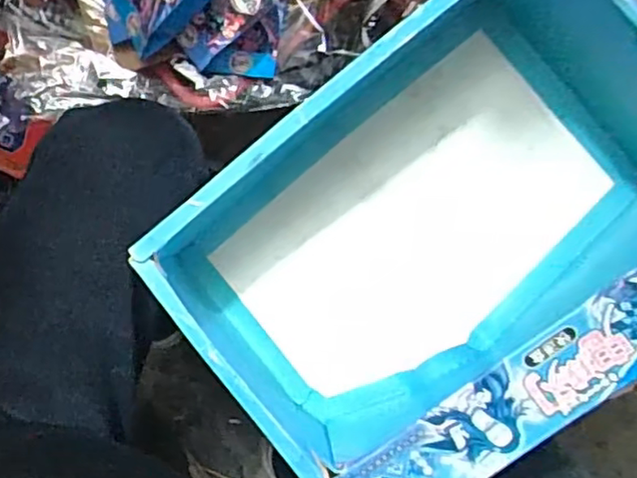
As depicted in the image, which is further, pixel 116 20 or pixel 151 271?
pixel 116 20

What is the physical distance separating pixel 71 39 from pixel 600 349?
1.452 ft

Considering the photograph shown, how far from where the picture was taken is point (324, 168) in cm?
43.0

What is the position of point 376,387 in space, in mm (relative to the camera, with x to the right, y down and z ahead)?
(32, 97, 434)

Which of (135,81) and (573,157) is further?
(135,81)

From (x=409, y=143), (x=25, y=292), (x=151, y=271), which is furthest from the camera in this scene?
(x=25, y=292)

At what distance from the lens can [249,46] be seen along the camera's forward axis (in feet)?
1.742

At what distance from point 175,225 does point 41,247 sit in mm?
192

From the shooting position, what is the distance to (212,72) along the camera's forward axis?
532 millimetres

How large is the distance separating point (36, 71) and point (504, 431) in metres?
0.434

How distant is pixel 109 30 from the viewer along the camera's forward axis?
52.4 cm

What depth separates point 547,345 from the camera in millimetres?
356

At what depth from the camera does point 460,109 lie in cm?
43.2

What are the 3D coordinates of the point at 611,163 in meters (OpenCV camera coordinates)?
(0.168, -0.045, 0.442)

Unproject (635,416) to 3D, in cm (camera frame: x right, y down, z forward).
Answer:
(37.2, 22.1, 89.6)

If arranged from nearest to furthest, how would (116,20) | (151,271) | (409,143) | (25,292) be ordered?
1. (151,271)
2. (409,143)
3. (25,292)
4. (116,20)

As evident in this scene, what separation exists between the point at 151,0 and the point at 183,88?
78mm

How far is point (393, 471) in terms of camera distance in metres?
0.354

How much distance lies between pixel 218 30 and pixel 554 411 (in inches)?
13.90

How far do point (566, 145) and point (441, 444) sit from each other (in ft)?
0.658

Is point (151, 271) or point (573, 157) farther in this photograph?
point (573, 157)

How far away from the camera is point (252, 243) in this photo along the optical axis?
1.398ft

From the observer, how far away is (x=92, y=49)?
0.523 m
